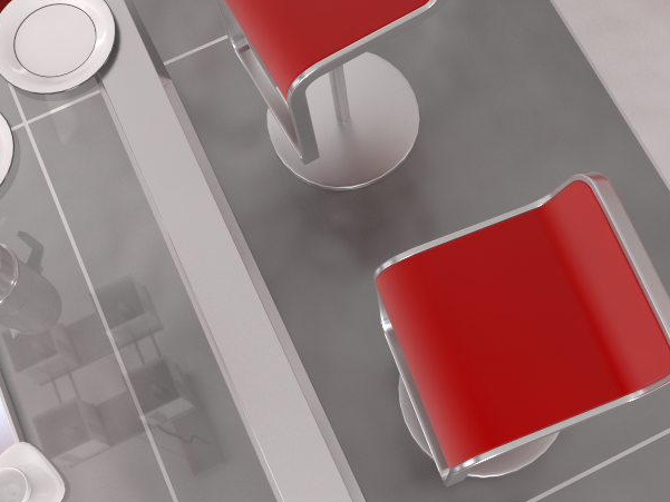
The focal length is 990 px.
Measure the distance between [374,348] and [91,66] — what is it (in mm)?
1139

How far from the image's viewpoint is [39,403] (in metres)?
1.52

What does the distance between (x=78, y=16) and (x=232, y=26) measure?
28.3 inches

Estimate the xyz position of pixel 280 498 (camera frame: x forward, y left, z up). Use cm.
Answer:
(145, 8, -36)

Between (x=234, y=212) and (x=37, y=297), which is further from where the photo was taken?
(x=234, y=212)

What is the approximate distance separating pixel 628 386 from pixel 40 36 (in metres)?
1.18

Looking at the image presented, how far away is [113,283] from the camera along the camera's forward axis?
1.57 m

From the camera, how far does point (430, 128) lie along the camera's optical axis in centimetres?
269

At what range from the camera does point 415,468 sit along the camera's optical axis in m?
2.43

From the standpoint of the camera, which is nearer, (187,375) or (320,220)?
(187,375)

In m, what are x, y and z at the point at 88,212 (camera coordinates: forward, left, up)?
(1.61, 0.40, 0.06)

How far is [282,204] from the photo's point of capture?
2.66 metres

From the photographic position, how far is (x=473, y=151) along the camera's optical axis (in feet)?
8.72

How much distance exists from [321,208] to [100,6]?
1.06m

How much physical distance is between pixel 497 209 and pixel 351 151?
1.39 ft

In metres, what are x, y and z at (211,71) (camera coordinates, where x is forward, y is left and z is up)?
(2.79, 0.35, 0.51)

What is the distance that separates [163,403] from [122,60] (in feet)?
1.93

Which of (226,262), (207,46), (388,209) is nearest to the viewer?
(226,262)

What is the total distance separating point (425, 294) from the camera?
1.79m

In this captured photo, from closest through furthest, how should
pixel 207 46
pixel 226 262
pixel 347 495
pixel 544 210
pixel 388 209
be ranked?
pixel 347 495
pixel 226 262
pixel 544 210
pixel 388 209
pixel 207 46

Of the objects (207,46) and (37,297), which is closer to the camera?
(37,297)

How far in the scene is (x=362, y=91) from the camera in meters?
2.72

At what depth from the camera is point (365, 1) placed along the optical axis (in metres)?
1.98
